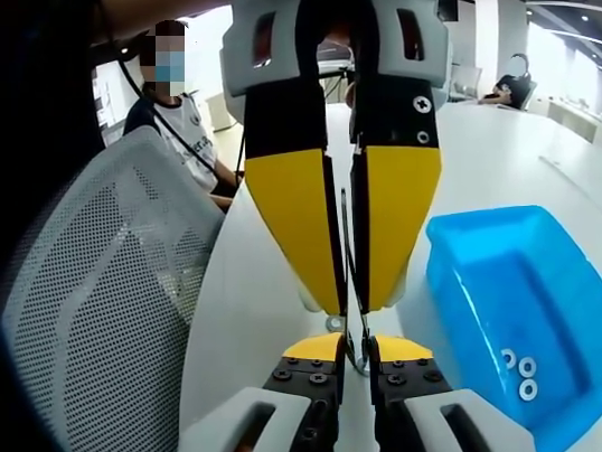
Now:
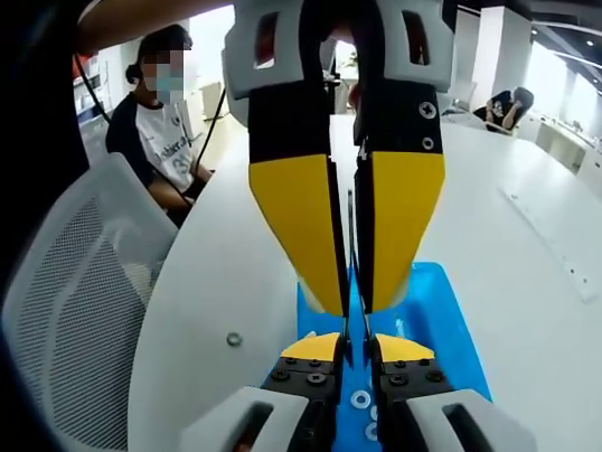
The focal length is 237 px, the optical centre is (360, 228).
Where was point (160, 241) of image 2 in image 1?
[206, 225]
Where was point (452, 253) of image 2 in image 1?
hidden
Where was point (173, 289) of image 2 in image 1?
[235, 276]
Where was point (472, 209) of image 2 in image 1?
[527, 173]
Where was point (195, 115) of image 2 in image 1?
[203, 127]
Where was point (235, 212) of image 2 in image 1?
hidden
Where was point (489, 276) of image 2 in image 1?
hidden
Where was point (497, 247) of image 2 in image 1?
[559, 204]
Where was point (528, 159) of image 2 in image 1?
[553, 132]
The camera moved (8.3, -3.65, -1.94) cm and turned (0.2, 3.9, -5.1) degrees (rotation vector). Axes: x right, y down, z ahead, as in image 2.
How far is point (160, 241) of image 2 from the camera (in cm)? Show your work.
In image 1: (206, 225)
Lens distortion: too large to triangulate
Depth ≈ 24.1 cm
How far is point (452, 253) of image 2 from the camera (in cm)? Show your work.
In image 1: hidden, so can't triangulate
Depth ≈ 28.5 cm
